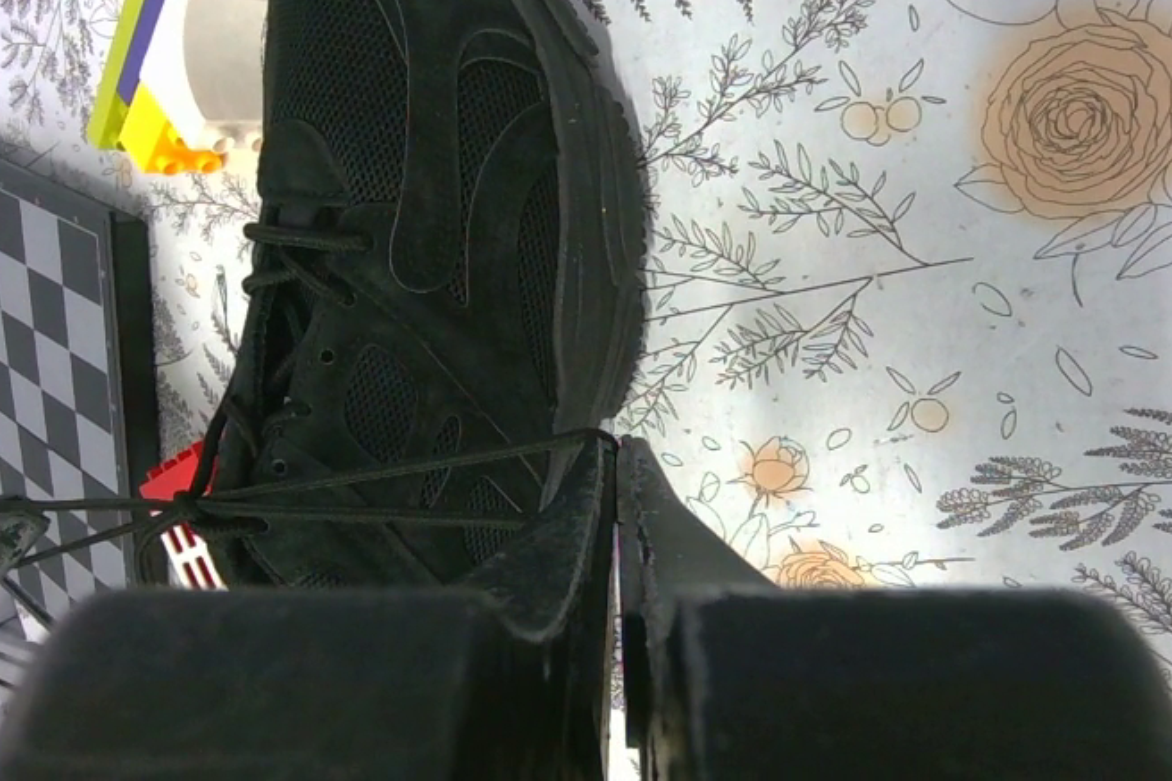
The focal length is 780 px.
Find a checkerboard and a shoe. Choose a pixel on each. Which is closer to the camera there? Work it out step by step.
Checkerboard: at (8, 263), depth ≈ 40.8 cm
Shoe: at (445, 326), depth ≈ 20.1 cm
Comparison: 20.1 < 40.8
Closer to the camera: shoe
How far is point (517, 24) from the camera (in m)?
0.194
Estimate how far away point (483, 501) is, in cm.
21.3
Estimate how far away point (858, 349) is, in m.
0.206
